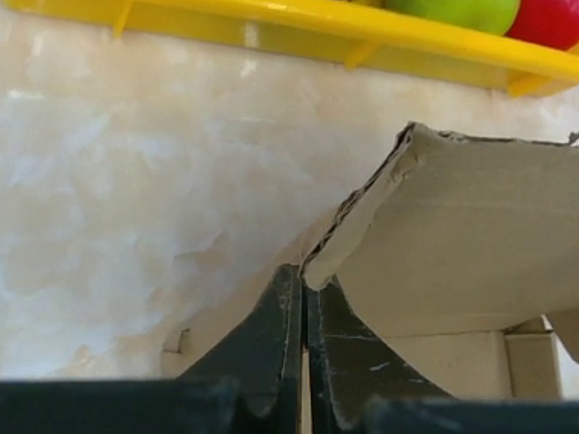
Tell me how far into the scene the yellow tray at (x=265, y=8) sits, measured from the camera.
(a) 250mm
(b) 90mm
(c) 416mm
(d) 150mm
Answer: a
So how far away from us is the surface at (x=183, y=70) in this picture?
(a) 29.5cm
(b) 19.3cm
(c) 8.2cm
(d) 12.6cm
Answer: a
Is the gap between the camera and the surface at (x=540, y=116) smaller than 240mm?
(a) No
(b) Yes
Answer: a
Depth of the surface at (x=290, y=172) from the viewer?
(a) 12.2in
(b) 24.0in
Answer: a
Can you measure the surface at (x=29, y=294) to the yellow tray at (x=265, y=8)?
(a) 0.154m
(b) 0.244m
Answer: a
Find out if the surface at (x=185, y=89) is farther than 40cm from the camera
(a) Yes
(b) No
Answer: b
